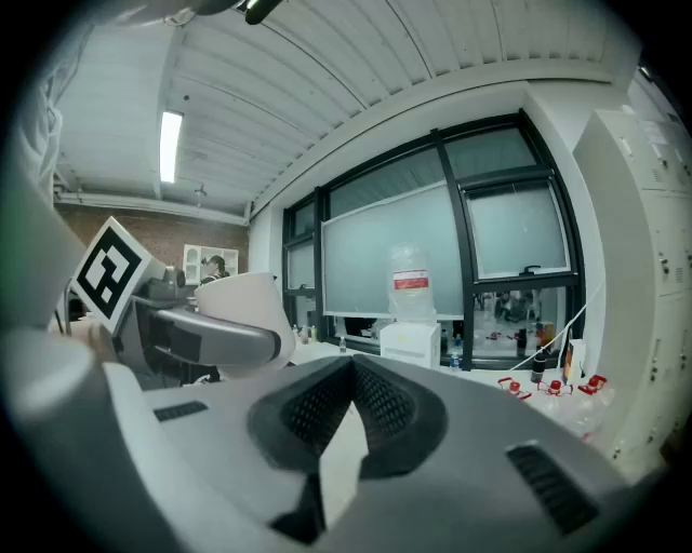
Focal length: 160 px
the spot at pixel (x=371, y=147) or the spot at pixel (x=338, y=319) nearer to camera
The spot at pixel (x=371, y=147) is nearer.
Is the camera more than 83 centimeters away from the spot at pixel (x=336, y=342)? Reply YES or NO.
YES.
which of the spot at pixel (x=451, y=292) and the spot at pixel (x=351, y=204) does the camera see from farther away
The spot at pixel (x=351, y=204), by depth.
